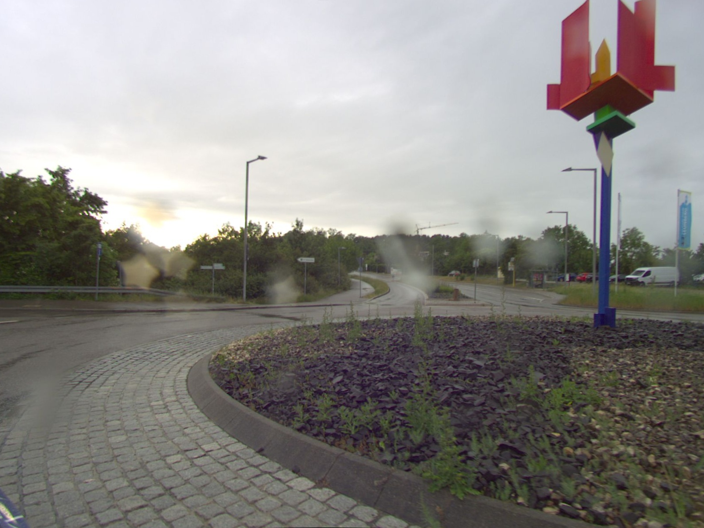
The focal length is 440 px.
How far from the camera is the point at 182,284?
30382mm

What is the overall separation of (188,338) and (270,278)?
2219 centimetres

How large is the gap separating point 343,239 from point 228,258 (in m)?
35.6

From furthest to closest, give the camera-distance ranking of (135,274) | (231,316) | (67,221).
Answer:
(135,274) > (67,221) > (231,316)

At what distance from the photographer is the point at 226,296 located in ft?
102

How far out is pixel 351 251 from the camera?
232 feet

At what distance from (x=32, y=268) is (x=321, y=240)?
29.6 m

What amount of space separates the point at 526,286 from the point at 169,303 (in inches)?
2159

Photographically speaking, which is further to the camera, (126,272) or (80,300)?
(126,272)

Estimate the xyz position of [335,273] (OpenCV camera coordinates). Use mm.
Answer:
(-1925, 1083, 49528)

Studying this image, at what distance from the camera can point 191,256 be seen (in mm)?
43195

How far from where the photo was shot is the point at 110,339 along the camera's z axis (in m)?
10.8

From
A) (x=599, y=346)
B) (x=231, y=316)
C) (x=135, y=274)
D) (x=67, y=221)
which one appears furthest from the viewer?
(x=135, y=274)

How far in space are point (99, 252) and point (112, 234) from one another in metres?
11.6

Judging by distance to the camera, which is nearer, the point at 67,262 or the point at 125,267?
the point at 67,262

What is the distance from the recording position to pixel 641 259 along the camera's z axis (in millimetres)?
62789

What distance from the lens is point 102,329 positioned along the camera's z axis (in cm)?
1300

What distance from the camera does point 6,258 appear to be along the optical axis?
2215cm

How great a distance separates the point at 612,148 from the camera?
898 cm

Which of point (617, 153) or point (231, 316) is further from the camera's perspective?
point (231, 316)

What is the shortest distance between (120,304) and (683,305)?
28.2m

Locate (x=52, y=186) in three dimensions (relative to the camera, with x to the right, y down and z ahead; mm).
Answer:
(-16894, -4217, 23722)

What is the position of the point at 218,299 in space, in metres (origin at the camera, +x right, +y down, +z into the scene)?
(-7.74, 1.99, 24.86)
